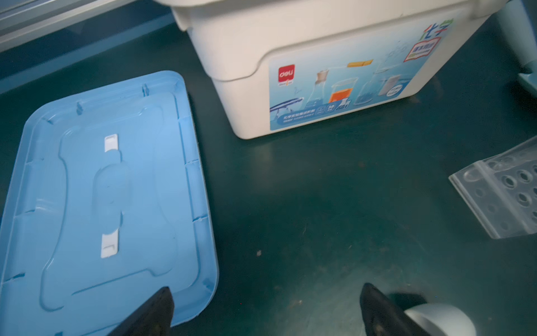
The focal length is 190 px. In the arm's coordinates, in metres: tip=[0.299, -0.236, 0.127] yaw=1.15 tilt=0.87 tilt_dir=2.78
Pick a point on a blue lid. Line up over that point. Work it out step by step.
Blue lid: at (110, 203)
Going straight down, the gripper lands at: (269, 281)
Gap right in the image ≈ -0.193 m
Gap up in the image ≈ 0.083 m
Image right, in the arm's axes = (cos(yaw), sin(yaw)) = (cos(1.15), sin(1.15)) = (0.408, 0.913)
Image up, in the arm's axes = (-sin(yaw), cos(yaw)) = (-0.913, 0.408)
Move = gap right · image right + gap up · image up = -0.193 · (0.408, 0.913) + 0.083 · (-0.913, 0.408) = (-0.155, -0.142) m
Target = tip + move = (0.299, -0.236) + (-0.155, -0.142) = (0.144, -0.378) m
Length of the move = √((-0.155)² + (-0.142)²) = 0.210 m
Lined up to begin with (within 0.02 m)? 0.210 ≥ 0.02, so no
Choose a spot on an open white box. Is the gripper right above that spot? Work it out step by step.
Open white box: at (319, 73)
Going straight down, the gripper lands at: (269, 281)
Gap right in the image ≈ 0.053 m
Gap up in the image ≈ 0.167 m
Image right, in the arm's axes = (cos(yaw), sin(yaw)) = (cos(1.15), sin(1.15)) = (0.408, 0.913)
Image up, in the arm's axes = (-sin(yaw), cos(yaw)) = (-0.913, 0.408)
Move = gap right · image right + gap up · image up = 0.053 · (0.408, 0.913) + 0.167 · (-0.913, 0.408) = (-0.131, 0.117) m
Target = tip + move = (0.299, -0.236) + (-0.131, 0.117) = (0.168, -0.119) m
Length of the move = √((-0.131)² + 0.117²) = 0.176 m
Lined up (within 0.02 m)? 0.176 ≥ 0.02, so no
